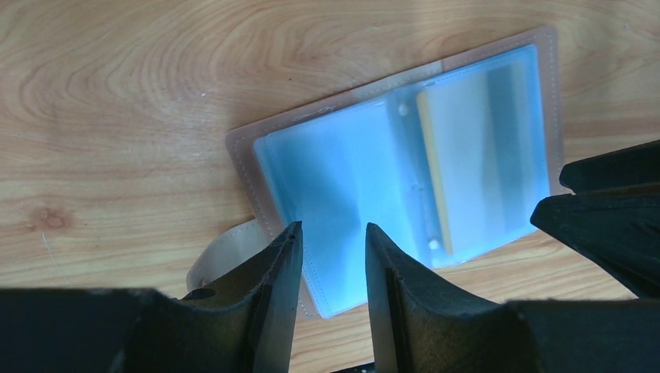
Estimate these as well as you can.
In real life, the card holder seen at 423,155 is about 6 inches long.
